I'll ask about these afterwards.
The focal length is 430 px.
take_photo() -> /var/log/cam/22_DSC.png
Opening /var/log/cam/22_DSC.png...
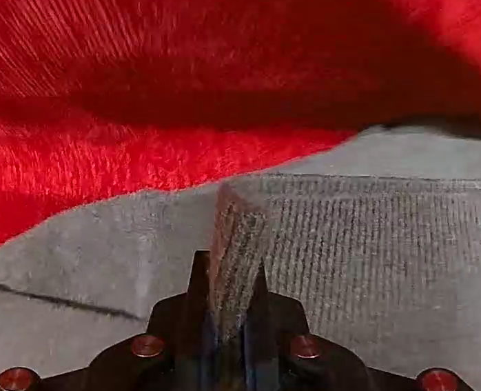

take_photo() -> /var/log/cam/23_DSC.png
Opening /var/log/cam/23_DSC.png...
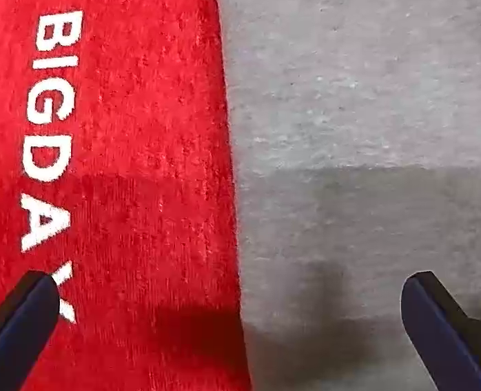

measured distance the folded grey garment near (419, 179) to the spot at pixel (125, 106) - 17.2 centimeters
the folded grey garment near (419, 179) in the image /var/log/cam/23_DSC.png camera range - 18.1 centimeters
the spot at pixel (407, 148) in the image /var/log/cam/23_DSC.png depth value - 18.3 centimeters
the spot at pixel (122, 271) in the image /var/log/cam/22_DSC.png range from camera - 16.2 centimeters
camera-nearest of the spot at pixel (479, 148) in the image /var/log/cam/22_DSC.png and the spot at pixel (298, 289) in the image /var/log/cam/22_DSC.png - the spot at pixel (298, 289) in the image /var/log/cam/22_DSC.png
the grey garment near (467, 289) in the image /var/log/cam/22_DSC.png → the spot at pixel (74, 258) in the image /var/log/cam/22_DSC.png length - 15.9 centimeters
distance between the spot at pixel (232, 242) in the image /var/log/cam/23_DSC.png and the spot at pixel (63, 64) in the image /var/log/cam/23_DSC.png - 16.1 centimeters
